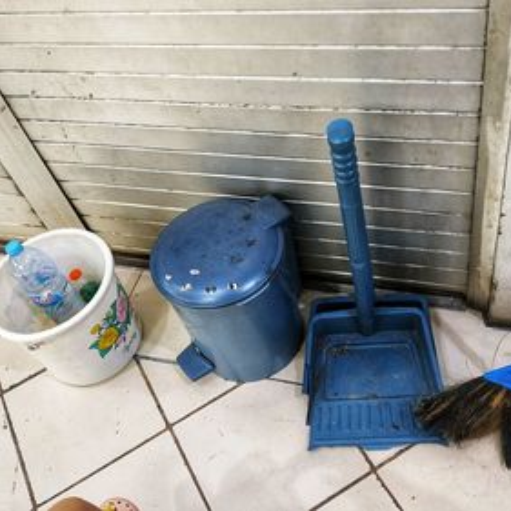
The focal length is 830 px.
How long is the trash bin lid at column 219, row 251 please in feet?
It's about 0.8 feet long.

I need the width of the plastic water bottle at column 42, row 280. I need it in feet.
That'd be about 0.2 feet.

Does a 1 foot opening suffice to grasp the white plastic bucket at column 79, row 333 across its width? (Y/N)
Y

